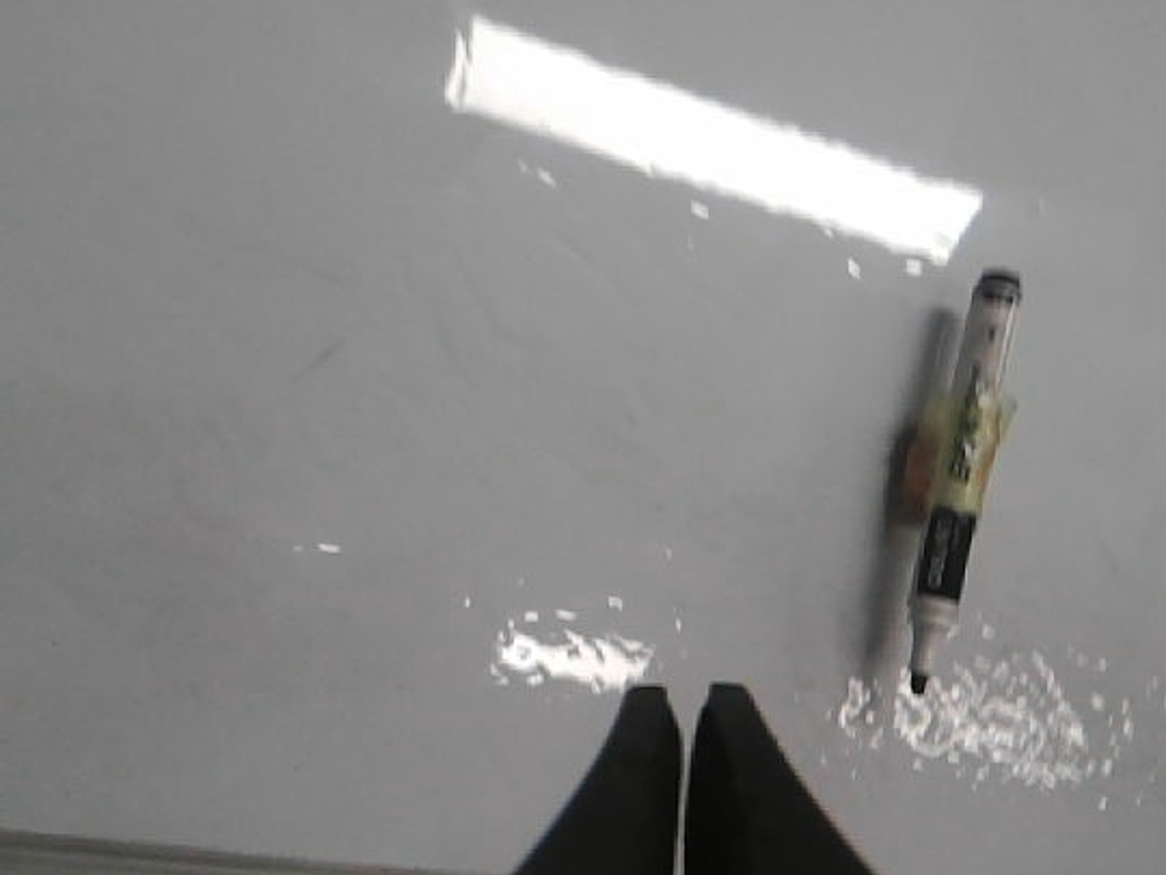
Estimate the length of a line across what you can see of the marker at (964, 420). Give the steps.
Physical span ≈ 11.3 cm
Edge pixels: (913, 625), (1002, 271)
Span in pixels = √((1002 − 913)² + (625 − 271)²) = 365 px
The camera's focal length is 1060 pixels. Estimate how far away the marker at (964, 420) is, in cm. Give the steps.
Distance = focal length × physical span / span in pixels = 1060 × 11.3 / 365 = 32.8 cm
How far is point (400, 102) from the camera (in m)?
0.292
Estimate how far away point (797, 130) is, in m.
0.336
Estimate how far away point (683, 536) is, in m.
0.316
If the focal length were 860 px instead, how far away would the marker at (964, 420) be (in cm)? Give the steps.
Distance = focal length × physical span / span in pixels = 860 × 11.3 / 365 = 26.6 cm
